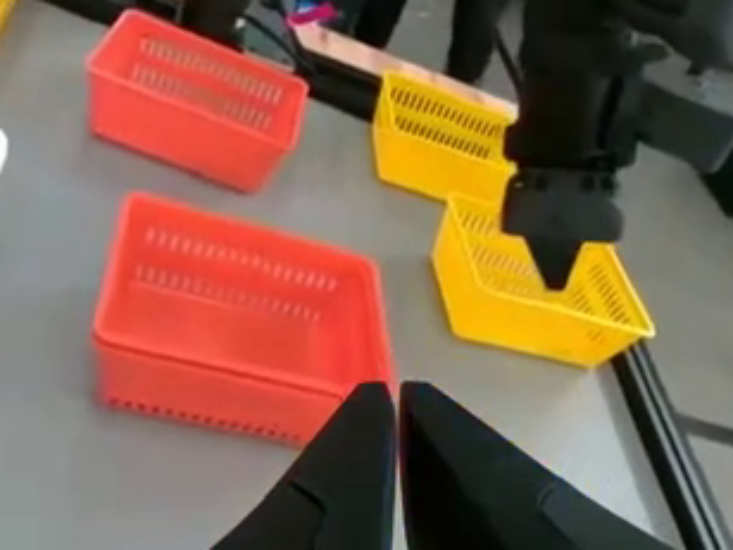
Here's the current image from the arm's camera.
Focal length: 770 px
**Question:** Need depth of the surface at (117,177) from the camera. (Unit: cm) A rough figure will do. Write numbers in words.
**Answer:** fifty-three centimetres

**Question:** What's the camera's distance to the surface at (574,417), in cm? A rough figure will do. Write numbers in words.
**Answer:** fifty-four centimetres

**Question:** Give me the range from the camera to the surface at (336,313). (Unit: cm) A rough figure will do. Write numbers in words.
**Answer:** forty-eight centimetres

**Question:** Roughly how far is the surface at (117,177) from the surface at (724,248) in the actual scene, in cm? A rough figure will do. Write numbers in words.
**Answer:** three hundred twelve centimetres

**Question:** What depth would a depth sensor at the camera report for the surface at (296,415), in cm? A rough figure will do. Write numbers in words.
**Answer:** thirty-nine centimetres

